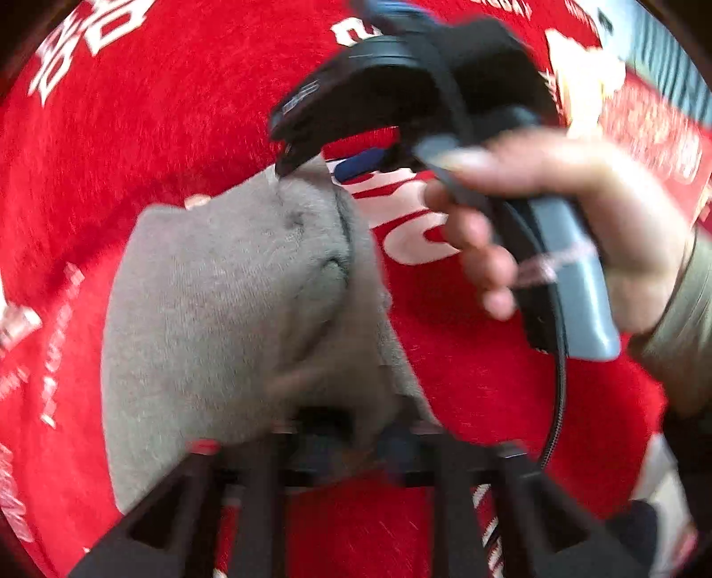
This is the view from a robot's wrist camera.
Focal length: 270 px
(1) Farther one, the spot at <579, 387> or the spot at <498, 261>?
Solution: The spot at <579, 387>
(2) Camera-to-spot at <234, 103> range? Roughly is fine.
Solution: 218 millimetres
(3) What distance separates the spot at <224, 415> from the camera? Roughly is fine.
Solution: 103 millimetres
(4) Give the depth of the spot at <485, 430> relative to the camera. Roughly is fine.
Solution: 132 millimetres
